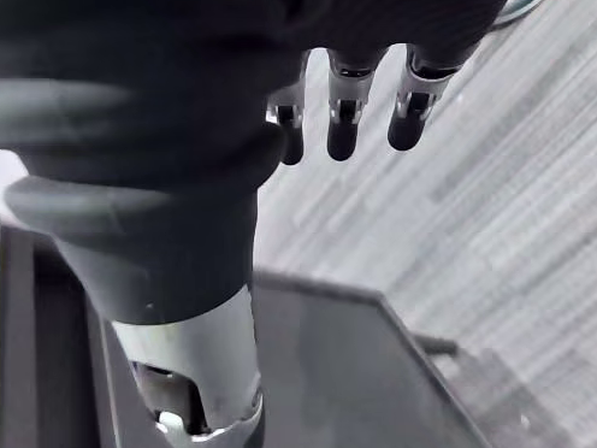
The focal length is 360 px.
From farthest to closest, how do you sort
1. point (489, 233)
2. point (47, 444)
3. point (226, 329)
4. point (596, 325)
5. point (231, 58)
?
point (489, 233) > point (596, 325) > point (47, 444) > point (226, 329) > point (231, 58)

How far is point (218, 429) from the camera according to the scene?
0.074 meters

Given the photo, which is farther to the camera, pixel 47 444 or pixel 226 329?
pixel 47 444

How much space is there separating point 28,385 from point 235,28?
188 mm

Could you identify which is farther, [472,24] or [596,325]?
[596,325]

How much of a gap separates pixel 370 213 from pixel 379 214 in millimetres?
26

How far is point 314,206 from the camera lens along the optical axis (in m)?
1.021

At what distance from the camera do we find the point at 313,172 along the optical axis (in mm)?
1049

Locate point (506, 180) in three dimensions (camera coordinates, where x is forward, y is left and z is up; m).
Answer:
(0.704, -0.395, 0.084)

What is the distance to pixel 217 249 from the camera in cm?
6.0

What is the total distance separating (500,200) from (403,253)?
0.711 ft

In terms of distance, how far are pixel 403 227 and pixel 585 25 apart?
488 mm

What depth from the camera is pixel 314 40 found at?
0.062 meters

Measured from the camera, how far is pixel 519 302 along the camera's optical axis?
643 mm

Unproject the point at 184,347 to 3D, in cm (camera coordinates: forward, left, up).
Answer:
(6.3, 2.0, -2.2)

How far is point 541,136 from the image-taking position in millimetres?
678

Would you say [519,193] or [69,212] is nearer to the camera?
[69,212]

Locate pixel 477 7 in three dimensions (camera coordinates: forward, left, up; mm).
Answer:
(66, -32, 38)

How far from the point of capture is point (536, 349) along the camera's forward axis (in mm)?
611

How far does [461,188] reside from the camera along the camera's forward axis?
759mm

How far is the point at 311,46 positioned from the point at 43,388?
0.618 ft

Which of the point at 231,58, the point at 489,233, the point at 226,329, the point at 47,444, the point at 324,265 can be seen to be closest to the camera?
the point at 231,58

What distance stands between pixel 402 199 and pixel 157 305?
83.1cm
